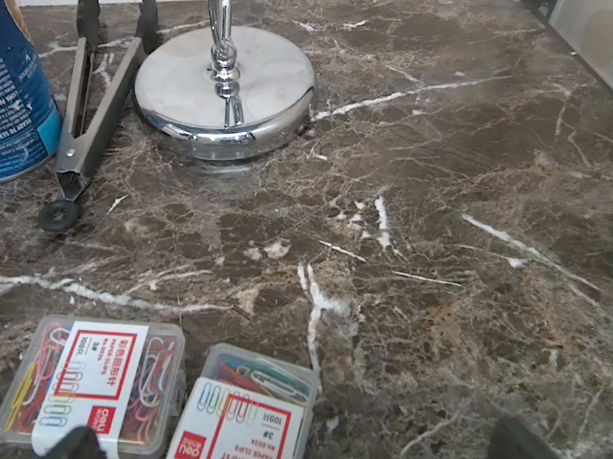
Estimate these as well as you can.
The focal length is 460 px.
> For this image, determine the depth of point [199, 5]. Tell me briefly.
18.3 in or so.
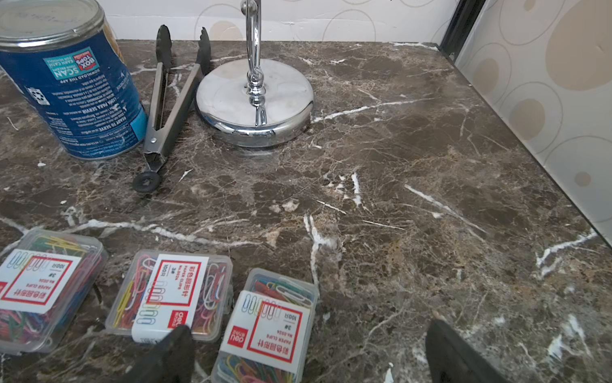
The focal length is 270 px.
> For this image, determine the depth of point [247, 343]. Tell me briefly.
6.7 in or so.
